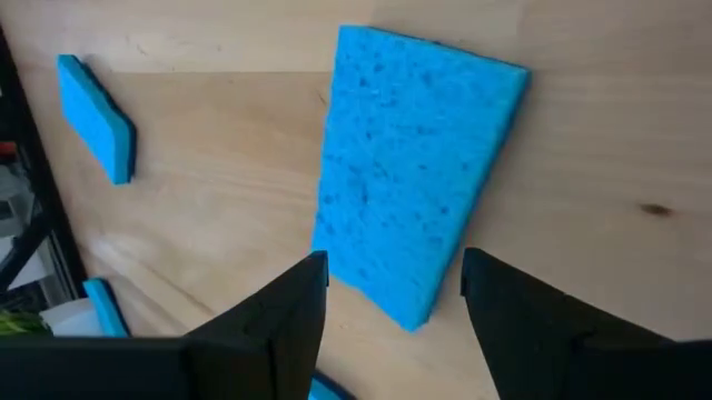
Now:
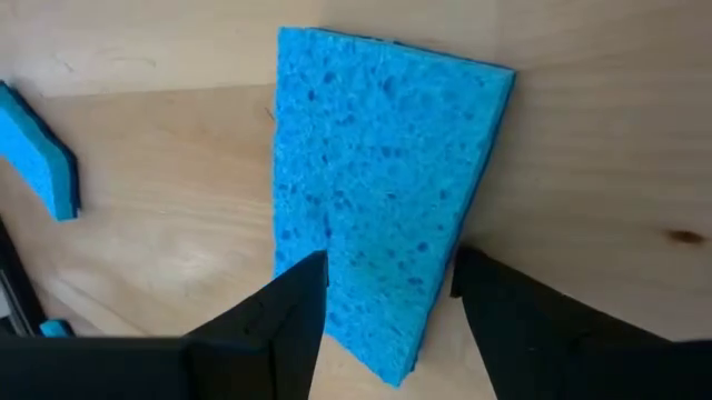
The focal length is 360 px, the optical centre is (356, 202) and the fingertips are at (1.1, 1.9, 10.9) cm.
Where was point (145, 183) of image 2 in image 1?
[202, 152]
